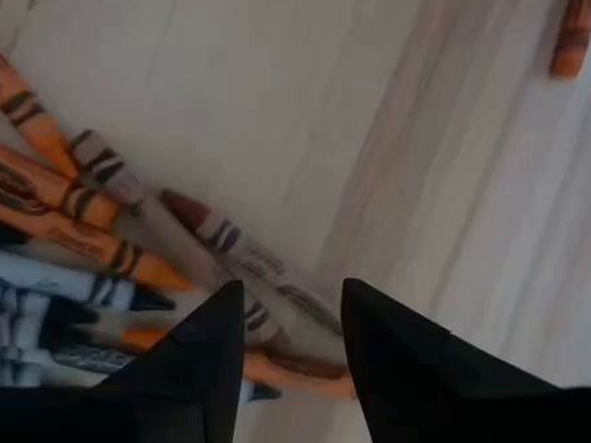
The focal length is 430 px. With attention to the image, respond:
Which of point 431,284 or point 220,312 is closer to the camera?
point 220,312

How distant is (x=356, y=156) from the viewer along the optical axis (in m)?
0.141

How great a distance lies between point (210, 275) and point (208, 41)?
0.066 meters

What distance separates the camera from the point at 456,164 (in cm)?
15.6

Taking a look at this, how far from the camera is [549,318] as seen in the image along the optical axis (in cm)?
18.4

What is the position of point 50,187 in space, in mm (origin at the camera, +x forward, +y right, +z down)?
(102, -61, -9)

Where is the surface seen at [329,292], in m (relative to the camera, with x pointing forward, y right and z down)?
(0.144, 0.011, 0.024)

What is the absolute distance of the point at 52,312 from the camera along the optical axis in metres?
0.108

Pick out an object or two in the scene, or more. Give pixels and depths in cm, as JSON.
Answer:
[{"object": "single orange-brown crayon", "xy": [578, 29], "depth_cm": 16.2}]

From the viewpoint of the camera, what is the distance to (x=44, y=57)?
0.338 feet

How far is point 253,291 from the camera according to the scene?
0.433 feet

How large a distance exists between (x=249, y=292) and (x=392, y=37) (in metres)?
0.092

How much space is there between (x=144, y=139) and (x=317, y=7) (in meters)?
0.065

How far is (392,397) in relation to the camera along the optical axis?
3.03 inches

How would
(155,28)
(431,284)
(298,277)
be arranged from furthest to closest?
(431,284), (298,277), (155,28)

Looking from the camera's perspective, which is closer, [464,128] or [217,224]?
[217,224]

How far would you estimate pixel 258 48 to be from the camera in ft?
0.406

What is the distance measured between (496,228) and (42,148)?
0.153 meters
